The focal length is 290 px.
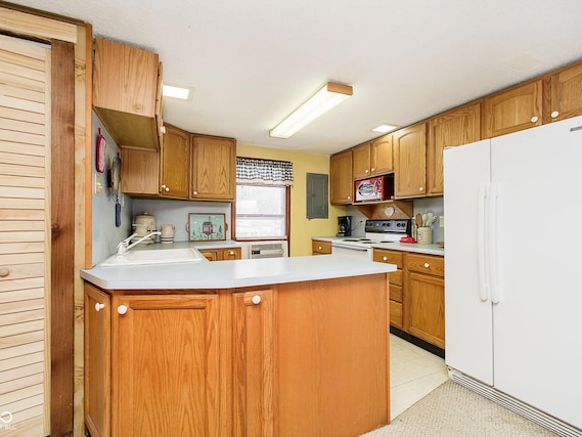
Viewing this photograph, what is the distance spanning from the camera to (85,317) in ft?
4.92

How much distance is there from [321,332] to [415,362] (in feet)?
4.85

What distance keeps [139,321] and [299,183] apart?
11.3ft

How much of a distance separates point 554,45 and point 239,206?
3.49 m

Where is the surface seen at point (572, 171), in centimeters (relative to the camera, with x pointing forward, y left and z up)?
(143, -146, 24)

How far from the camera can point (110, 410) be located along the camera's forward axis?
3.95ft

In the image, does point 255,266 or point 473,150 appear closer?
point 255,266

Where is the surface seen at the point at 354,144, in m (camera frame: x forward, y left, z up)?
(4.02, -0.90, 1.04)

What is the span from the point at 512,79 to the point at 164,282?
8.76 feet

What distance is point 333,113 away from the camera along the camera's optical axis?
2.82 meters

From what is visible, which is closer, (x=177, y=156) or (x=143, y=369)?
(x=143, y=369)

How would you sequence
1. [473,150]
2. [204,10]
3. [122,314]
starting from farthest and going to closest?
[473,150]
[204,10]
[122,314]

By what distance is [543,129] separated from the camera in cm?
155

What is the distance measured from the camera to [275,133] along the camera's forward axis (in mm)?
3324

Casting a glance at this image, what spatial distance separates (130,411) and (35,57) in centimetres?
167

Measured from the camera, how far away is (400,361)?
2370mm

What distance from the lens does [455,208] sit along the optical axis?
6.63ft

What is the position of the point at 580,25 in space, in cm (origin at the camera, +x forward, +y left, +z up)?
(148, -155, 103)

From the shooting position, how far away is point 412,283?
8.75ft

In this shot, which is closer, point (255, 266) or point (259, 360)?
point (259, 360)

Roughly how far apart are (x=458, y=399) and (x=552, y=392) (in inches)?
20.5

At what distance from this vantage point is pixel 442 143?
2.73 meters

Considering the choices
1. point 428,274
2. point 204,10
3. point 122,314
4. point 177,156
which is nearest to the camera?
point 122,314
